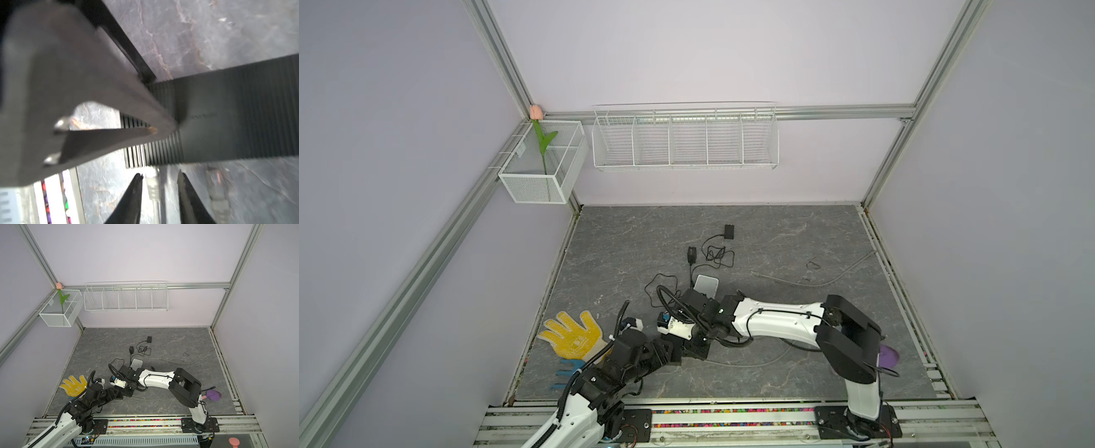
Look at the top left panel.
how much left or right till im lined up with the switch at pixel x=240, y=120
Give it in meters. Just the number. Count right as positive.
0.061
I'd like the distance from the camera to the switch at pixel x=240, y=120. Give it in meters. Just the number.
0.094
